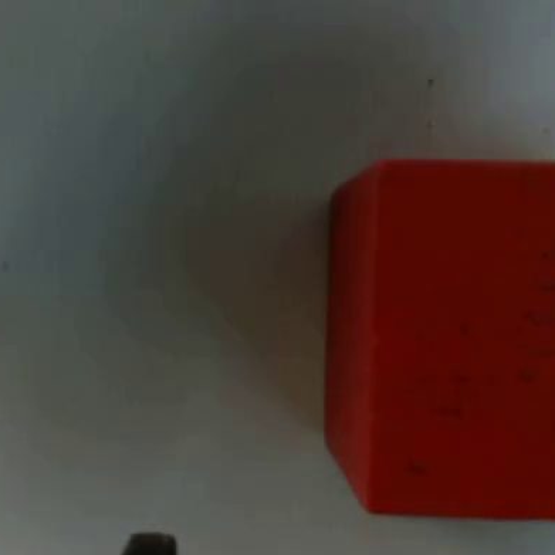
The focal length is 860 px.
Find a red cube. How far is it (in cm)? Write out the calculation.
Position in the image: (501, 332)
Opposite edges: (494, 162), (494, 518)
Apparent size = 518 - 162 = 356 px
True size ≈ 4.7 cm
Distance from the camera = focal length · true size / apparent size = 860 · 4.7 / 356 = 11.4 cm
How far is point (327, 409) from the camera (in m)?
0.161
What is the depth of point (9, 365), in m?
0.166
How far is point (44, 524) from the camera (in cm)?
16.8
